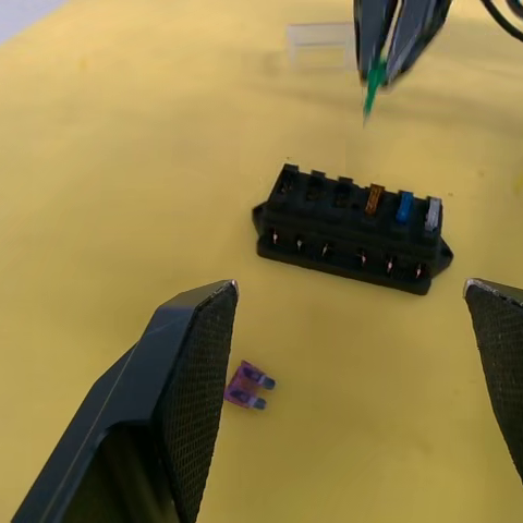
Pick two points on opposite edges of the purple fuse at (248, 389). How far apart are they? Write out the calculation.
True size: about 1.7 cm
Edges: (241, 405), (260, 368)
Size in the image = sqrt((260 - 241)^2 + (405 - 368)^2) = 42 px
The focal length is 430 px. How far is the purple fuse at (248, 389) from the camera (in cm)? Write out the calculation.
Distance from the camera = focal length * true size / size in the image = 430 * 1.7 / 42 = 17.4 cm
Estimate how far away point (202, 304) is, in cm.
7.7
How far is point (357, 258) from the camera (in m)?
0.217
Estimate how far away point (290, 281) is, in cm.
23.2
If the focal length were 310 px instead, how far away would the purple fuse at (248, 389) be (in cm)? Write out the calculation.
Distance from the camera = focal length * true size / size in the image = 310 * 1.7 / 42 = 12.5 cm
